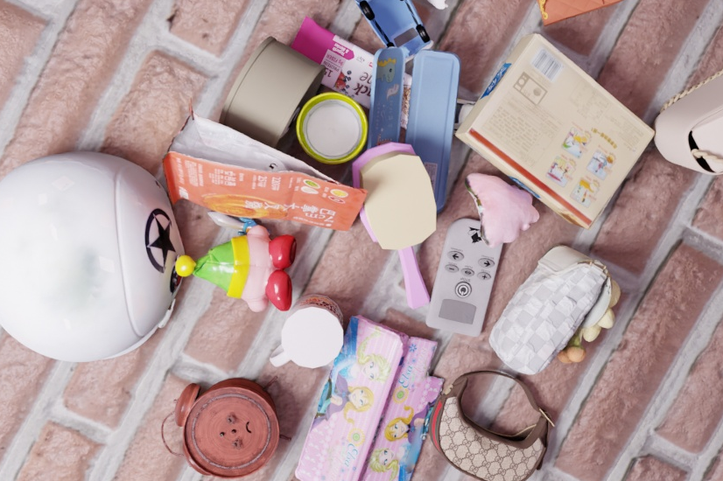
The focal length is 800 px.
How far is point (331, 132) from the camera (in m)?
0.936
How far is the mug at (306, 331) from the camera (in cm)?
101.0
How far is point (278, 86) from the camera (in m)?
0.920
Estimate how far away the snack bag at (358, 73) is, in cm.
101.1
